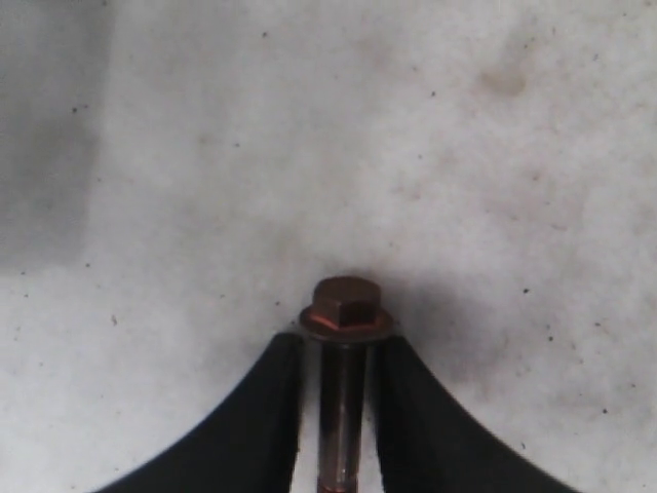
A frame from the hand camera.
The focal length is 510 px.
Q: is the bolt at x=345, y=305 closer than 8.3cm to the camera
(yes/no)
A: no
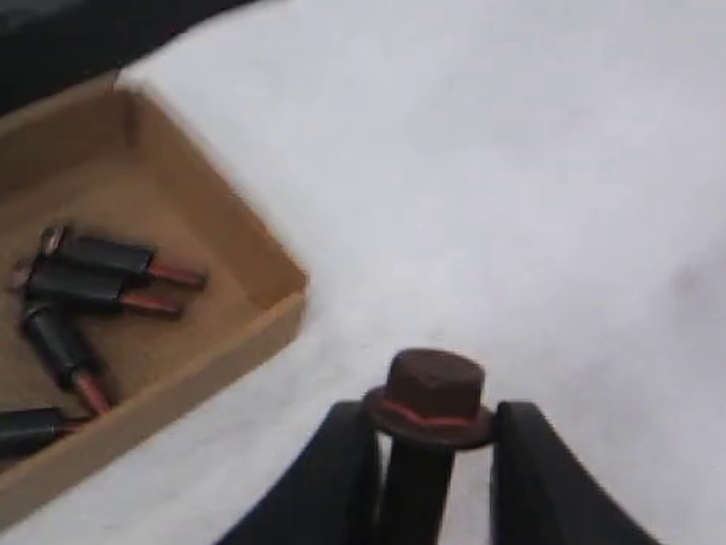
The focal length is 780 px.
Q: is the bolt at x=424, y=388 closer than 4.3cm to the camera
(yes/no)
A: no
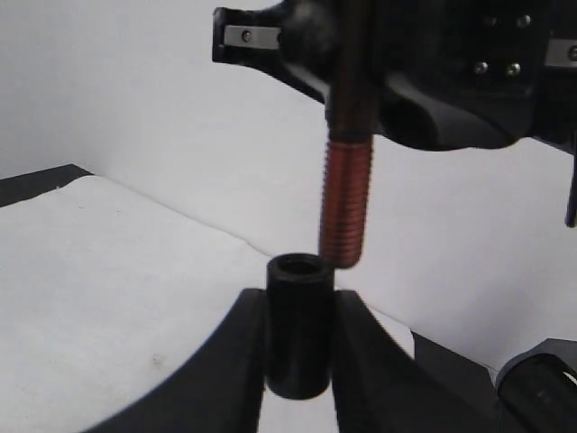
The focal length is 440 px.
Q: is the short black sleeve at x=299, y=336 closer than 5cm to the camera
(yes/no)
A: no
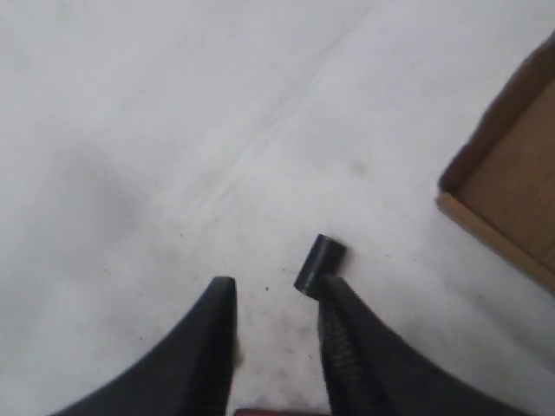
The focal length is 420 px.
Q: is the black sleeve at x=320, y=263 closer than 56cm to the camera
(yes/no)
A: yes
